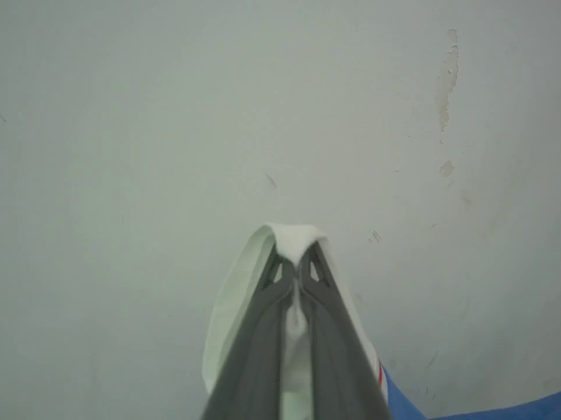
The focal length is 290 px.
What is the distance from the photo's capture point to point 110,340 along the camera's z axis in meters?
0.270

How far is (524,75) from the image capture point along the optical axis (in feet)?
0.924

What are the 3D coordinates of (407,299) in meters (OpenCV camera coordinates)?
(0.137, 0.098, 0.304)

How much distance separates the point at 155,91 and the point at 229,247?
139 millimetres

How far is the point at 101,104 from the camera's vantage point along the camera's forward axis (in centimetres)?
22.4

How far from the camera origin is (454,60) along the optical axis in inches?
10.52

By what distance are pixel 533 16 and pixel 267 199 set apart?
356mm

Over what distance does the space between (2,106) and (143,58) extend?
10.5 centimetres

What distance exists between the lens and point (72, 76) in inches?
8.61

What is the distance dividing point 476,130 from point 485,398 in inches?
13.84

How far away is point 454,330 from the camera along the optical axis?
1.056ft

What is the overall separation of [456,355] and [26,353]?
1.454ft

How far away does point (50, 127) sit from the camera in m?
0.222

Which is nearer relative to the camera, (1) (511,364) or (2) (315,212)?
(2) (315,212)

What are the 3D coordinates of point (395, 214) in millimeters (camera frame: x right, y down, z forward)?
(116, 6, 285)

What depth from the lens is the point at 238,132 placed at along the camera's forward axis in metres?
0.247

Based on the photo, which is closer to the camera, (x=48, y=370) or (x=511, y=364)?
(x=48, y=370)

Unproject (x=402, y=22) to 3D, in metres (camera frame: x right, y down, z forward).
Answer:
(0.114, -0.176, 0.254)

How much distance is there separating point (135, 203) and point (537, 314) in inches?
18.68

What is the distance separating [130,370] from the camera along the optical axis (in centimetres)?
28.1

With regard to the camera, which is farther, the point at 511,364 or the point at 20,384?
the point at 511,364
